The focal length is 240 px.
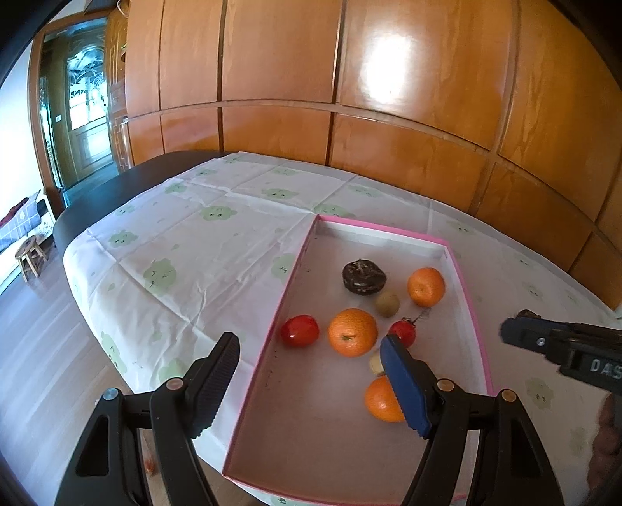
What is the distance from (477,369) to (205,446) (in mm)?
234

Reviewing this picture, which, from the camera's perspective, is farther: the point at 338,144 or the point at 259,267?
the point at 338,144

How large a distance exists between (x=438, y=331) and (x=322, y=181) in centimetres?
36.8

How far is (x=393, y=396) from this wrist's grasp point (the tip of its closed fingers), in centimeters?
7.4

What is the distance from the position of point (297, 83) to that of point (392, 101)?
9.48 inches

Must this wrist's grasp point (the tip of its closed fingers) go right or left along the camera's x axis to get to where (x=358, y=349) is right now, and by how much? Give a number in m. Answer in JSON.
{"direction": "right", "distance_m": 0.038}

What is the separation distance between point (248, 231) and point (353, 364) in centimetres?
22.7

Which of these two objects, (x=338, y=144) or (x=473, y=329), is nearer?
(x=473, y=329)

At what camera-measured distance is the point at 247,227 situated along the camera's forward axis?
0.331 m

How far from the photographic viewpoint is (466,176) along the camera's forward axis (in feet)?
1.393

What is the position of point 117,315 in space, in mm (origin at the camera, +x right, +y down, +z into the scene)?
(-215, 49, 199)

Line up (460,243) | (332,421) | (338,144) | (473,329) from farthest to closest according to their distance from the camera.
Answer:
1. (338,144)
2. (460,243)
3. (473,329)
4. (332,421)

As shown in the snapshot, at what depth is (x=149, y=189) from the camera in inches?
17.30

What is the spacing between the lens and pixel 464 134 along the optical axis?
37.2cm

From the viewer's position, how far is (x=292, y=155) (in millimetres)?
598

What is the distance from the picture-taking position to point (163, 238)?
0.304 metres

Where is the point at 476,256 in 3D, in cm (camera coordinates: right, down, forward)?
(28.1, -2.5, 33.0)

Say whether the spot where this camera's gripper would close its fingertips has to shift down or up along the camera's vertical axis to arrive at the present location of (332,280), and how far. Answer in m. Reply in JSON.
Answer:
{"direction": "up", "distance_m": 0.025}

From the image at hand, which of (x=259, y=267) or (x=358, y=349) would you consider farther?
(x=259, y=267)

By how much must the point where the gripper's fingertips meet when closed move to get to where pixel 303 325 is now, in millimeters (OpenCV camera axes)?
(-4, 9, 56)

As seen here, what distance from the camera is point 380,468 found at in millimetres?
121

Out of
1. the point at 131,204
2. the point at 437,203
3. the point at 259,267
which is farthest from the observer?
the point at 437,203

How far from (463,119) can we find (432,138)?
9.2 cm

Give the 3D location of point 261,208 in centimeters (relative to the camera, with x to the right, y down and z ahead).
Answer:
(-7.7, -10.2, 37.3)

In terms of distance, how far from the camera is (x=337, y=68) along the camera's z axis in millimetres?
402

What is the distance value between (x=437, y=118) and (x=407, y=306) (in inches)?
16.87

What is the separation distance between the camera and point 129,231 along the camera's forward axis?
0.314 metres
